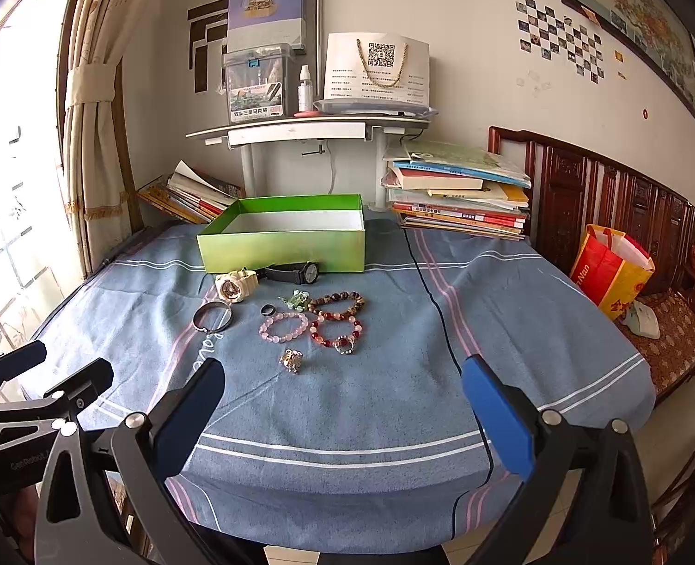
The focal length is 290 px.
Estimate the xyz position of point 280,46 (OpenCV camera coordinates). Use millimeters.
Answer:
(-139, -491, 430)

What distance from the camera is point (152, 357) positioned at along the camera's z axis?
287 mm

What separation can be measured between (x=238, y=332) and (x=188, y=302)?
12.2 centimetres

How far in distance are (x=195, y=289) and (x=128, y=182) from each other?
0.412 meters

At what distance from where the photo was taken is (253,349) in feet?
1.025

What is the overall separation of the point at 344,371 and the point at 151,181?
2.491ft

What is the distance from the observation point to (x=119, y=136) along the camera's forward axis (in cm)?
44.4

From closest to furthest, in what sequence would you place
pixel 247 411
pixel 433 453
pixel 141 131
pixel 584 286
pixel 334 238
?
pixel 433 453 → pixel 247 411 → pixel 334 238 → pixel 141 131 → pixel 584 286

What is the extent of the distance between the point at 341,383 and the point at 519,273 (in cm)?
37.3

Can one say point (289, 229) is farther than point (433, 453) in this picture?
Yes

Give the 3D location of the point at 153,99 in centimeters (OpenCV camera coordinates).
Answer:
(-56.4, -52.9, 55.1)

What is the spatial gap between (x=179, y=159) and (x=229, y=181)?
18.4 centimetres

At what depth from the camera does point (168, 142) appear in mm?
653

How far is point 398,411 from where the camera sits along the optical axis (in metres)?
0.244

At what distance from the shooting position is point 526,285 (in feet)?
1.358

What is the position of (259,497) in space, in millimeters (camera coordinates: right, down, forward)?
(-71, 176, 176)

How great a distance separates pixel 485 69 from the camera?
56.1cm

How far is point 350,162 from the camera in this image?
0.722 meters

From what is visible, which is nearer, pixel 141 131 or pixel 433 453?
pixel 433 453

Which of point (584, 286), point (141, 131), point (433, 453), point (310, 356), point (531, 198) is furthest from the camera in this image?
point (531, 198)

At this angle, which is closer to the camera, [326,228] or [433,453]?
[433,453]

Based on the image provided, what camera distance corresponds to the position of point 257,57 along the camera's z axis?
1.444 ft

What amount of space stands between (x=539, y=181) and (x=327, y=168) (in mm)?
670
